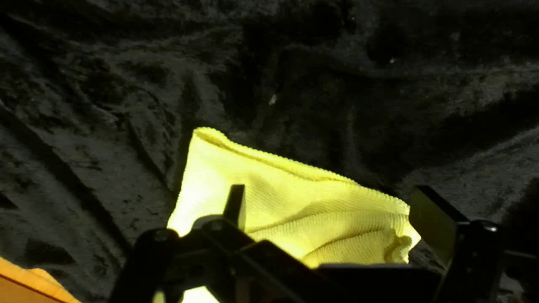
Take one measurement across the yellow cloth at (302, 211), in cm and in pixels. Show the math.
True size ≈ 14.6 cm
Endpoints: (183, 178), (416, 243)
Size in pixels = √((416 − 183)² + (243 − 178)²) = 242 px
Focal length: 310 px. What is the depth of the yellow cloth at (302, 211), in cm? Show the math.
Distance from the camera = focal length × true size ÷ size in pixels = 310 × 14.6 ÷ 242 = 18.7 cm
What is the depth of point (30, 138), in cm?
18.6
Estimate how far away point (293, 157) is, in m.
0.185
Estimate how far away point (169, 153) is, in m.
0.187
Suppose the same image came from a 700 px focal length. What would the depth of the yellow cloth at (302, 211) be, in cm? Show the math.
Distance from the camera = focal length × true size ÷ size in pixels = 700 × 14.6 ÷ 242 = 42.2 cm
